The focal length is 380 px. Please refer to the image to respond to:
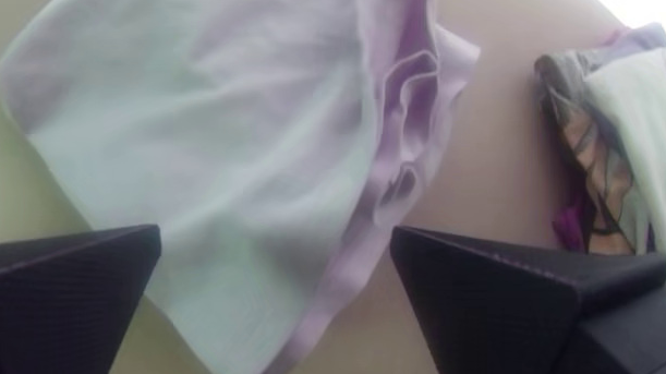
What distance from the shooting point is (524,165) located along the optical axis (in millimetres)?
265

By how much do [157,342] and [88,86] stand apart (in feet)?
0.531

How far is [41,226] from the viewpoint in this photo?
8.04 inches

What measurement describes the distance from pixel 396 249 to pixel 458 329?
34mm

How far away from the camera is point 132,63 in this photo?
16.3 centimetres

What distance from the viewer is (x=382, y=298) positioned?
23.3 centimetres

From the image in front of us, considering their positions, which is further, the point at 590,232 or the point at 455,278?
the point at 590,232

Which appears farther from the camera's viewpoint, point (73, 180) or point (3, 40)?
point (3, 40)

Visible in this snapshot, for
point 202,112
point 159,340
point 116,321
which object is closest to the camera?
point 116,321

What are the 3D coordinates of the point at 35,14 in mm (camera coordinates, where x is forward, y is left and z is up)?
(227, 261, 147)

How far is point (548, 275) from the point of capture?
0.053 meters

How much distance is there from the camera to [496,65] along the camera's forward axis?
10.94 inches

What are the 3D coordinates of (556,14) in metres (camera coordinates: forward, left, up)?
(0.304, -0.237, 0.163)

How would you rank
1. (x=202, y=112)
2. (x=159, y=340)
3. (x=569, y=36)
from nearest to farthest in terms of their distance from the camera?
(x=202, y=112), (x=159, y=340), (x=569, y=36)

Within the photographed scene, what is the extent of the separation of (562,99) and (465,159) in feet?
0.307

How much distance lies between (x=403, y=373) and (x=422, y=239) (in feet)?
0.578

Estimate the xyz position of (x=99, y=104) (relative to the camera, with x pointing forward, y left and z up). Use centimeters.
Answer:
(16.3, 12.0, 4.1)

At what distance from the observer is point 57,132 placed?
0.161 m

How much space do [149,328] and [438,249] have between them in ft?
0.655

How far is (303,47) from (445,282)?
124 millimetres

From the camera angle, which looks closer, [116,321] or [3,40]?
[116,321]

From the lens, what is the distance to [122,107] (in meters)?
0.161

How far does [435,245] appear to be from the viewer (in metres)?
0.087
